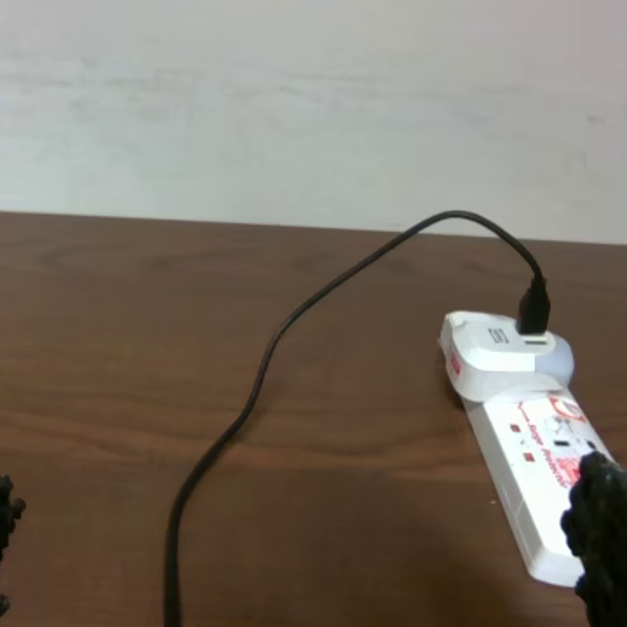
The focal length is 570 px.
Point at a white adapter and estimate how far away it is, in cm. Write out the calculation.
Position in the image: (511, 368)
Edges: (486, 459), (586, 419)
Size in pixels = √((586 − 486)² + (459 − 419)²) = 108 px
Physical size ≈ 6.3 cm
Distance from the camera = focal length × physical size ÷ size in pixels = 570 × 6.3 ÷ 108 = 33.2 cm
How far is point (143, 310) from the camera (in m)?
0.46
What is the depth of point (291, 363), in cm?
40.7
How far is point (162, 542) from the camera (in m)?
0.28
